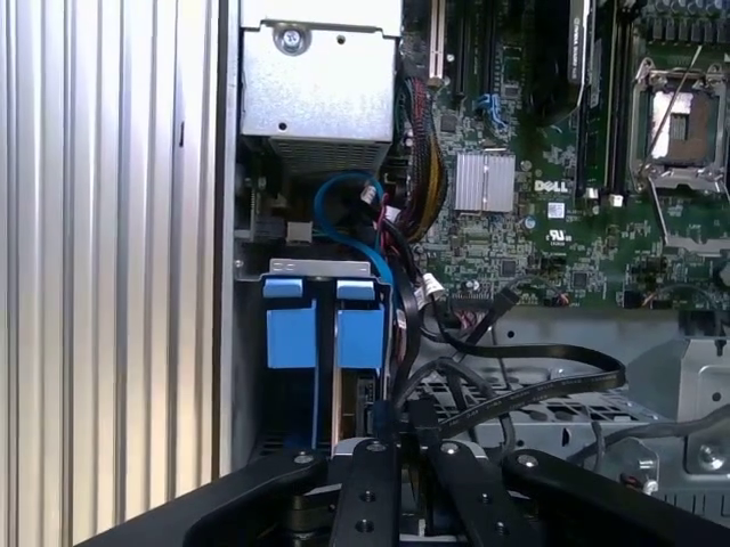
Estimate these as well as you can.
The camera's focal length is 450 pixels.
What's the z-distance of the point located at [339, 401] from the camera? Roughly is fine. -> 208 millimeters
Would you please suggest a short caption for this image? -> Robot gripper over an opened Dell computer
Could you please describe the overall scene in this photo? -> The photo looks down into an opened Dell desktop computer, with a green circuit board at the upper right, a metal box at the top and a bay with blue plastic parts below it. Black, blue and multicoloured cables run through the middle. A ridged metallic surface fills the left side, and black gripper parts reach in from the bottom.
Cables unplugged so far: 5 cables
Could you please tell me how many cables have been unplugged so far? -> 5 cables
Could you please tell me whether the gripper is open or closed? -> The gripper looks nearly closed, with its fingertips close together.
